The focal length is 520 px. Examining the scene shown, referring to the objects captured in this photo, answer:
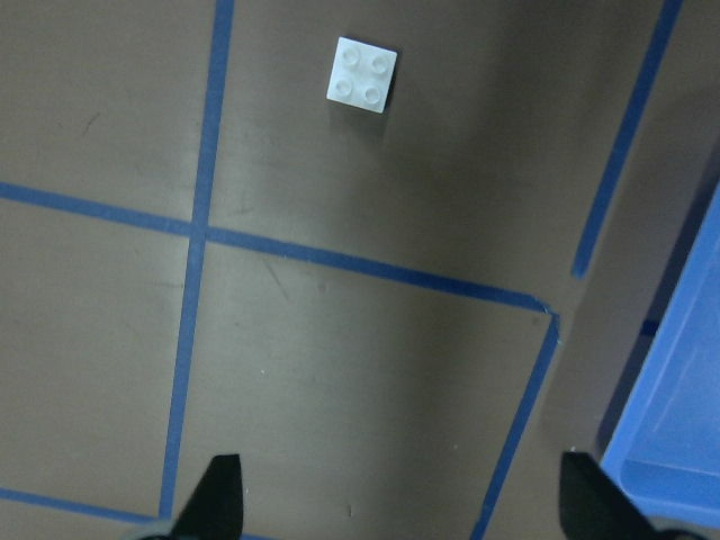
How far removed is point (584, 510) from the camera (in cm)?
12.9

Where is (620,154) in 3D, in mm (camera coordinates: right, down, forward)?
(154, -70, 311)

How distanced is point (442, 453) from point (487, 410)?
49 millimetres

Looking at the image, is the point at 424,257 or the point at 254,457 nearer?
the point at 424,257

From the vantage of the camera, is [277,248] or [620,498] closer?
[620,498]

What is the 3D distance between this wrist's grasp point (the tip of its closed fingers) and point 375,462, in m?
0.244

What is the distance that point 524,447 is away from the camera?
0.383 meters

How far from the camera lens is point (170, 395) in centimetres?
37.1

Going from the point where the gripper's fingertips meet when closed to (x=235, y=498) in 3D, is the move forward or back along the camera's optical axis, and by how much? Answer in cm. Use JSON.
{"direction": "back", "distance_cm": 2.2}

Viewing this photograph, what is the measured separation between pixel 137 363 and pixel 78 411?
0.063 m

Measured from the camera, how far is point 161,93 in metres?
0.303

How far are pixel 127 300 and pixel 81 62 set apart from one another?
0.485 feet

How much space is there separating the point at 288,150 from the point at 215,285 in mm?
101

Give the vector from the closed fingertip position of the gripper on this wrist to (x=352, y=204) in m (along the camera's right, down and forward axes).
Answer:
(-0.019, -0.100, 0.164)

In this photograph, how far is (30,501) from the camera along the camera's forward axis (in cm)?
40.4

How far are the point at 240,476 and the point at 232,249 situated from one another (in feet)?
0.691

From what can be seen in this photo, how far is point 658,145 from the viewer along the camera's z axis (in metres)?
0.309

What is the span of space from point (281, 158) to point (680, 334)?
285mm

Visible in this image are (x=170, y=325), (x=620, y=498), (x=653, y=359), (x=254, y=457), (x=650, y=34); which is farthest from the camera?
(x=254, y=457)

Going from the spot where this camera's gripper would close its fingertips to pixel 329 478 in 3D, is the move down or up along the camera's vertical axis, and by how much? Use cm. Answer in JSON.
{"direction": "down", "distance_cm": 9.9}

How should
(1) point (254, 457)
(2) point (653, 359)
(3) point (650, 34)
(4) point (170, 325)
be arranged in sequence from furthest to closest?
(1) point (254, 457) → (4) point (170, 325) → (2) point (653, 359) → (3) point (650, 34)

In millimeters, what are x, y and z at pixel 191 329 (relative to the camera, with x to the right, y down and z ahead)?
(-116, 39, 353)

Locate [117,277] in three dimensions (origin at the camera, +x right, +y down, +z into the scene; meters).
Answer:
(-0.160, 0.003, 0.341)

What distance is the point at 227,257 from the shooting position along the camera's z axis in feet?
1.103

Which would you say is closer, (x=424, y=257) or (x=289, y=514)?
(x=424, y=257)

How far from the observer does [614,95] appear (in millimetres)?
301

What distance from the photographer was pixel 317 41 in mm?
294
